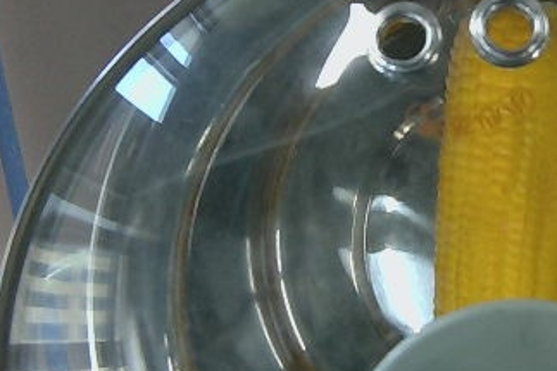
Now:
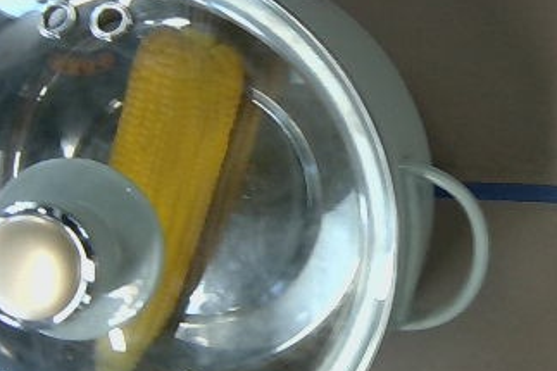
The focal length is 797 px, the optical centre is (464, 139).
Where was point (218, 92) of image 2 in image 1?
out of view
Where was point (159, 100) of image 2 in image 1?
[516, 114]
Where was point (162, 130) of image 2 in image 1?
[528, 157]
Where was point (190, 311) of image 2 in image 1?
out of view
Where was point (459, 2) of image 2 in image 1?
out of view
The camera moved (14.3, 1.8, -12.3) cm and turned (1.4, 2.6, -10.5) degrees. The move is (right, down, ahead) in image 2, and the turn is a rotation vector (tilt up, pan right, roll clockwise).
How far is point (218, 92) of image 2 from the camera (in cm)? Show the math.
Match in image 1: out of view, so can't triangulate
Depth: about 36.9 cm
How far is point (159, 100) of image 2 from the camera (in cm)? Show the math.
Match in image 1: (516, 114)
Lens distortion: small
With the camera's turn undone = (516, 114) rotated by (-1.4, -2.6, 10.5) degrees = (482, 140)
Shift in x = 482 - 159 = 323 px
Pixels from centre = 482 - 464 = 18 px
Depth = (focal length * move right - pixels from centre * move ahead) / shift = (797 * 14.3 - 18 * (-12.3)) / 323 = (11397.1 - (-221.4)) / 323 = 11618.5 / 323 = 36.0 cm
